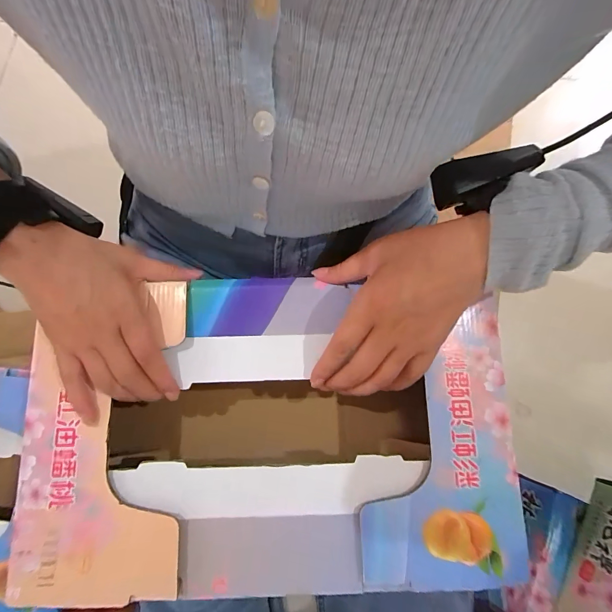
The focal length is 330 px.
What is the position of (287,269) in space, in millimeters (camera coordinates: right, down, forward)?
(-20, -36, 339)

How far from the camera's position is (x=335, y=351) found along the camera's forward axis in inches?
10.57

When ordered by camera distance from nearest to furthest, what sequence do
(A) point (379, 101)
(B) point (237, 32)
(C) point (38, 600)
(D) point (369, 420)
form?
1. (B) point (237, 32)
2. (A) point (379, 101)
3. (C) point (38, 600)
4. (D) point (369, 420)

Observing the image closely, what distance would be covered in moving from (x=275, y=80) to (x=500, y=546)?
0.349 metres

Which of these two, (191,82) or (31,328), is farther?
(31,328)

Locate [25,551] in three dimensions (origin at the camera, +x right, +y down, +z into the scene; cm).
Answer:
(-21.2, 18.5, 23.7)

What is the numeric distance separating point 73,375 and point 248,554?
19.5 cm

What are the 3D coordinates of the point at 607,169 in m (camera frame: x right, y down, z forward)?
(0.176, -0.080, 0.208)

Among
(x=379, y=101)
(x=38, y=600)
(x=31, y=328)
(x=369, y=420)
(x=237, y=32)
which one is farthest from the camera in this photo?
(x=31, y=328)

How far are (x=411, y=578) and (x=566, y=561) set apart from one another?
0.272 metres

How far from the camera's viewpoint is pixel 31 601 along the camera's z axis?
0.756ft

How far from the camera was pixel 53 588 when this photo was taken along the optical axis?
233 millimetres

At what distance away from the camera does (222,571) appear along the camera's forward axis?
0.814ft

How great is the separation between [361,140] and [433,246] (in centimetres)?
9.3

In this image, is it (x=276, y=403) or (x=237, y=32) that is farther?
(x=276, y=403)

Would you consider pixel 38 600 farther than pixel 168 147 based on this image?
Yes

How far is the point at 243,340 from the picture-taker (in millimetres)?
300

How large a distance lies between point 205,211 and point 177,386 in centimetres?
14.8

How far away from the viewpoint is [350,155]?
0.617ft

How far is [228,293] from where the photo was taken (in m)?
0.290

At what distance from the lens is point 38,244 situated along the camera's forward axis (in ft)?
0.753

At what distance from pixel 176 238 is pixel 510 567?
0.409 metres

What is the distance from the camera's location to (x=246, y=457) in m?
0.340
